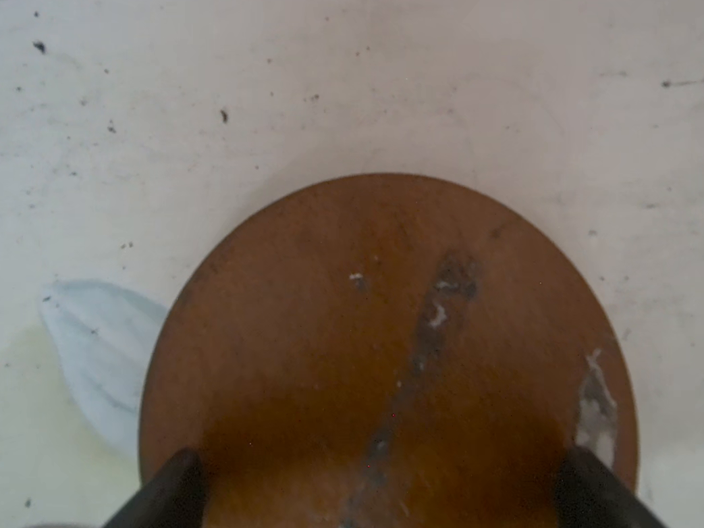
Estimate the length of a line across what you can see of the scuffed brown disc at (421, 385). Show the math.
Physical span ≈ 10.6 cm
Endpoints: (146, 385), (629, 385)
Apparent span = 629 - 146 = 483 px
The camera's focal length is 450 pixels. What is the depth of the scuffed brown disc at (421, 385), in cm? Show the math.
Distance from the camera = focal length · physical span / apparent span = 450 · 10.6 / 483 = 9.9 cm
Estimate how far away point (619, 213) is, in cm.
11.4
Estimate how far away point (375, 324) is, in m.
0.100
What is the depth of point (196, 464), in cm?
9.0
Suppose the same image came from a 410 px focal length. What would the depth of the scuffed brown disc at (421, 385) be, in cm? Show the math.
Distance from the camera = focal length · physical span / apparent span = 410 · 10.6 / 483 = 9.0 cm
